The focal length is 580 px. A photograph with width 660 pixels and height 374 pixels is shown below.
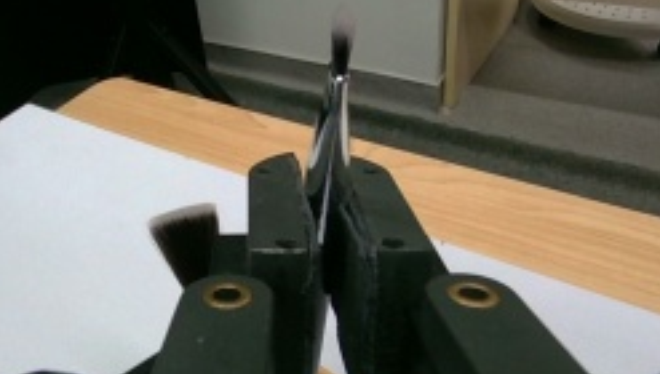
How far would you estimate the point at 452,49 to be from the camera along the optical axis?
145.8 cm

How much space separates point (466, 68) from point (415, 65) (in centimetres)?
16.5

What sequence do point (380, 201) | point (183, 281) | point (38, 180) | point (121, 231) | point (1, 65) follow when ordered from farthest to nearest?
point (1, 65) → point (38, 180) → point (121, 231) → point (183, 281) → point (380, 201)

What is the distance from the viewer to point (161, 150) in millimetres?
444

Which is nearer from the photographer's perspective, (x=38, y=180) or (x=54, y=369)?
(x=54, y=369)

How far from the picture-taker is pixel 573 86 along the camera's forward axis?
1620 millimetres

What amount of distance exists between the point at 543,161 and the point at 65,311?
124.7cm

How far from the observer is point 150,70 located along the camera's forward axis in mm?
1487

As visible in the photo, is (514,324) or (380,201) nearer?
(514,324)

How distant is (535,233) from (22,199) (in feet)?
1.172

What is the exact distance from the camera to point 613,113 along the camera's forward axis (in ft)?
4.976

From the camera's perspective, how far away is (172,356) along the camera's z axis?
0.060 m

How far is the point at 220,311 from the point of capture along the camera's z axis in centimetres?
6.8

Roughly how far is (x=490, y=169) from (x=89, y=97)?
1.021 m

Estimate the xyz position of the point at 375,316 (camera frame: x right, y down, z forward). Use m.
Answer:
(0.006, 0.018, 0.081)

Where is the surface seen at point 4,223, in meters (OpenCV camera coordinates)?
(-0.232, 0.026, 0.389)

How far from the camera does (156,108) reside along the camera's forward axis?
20.84 inches

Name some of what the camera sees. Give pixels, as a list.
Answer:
- thin brush (335, 94)
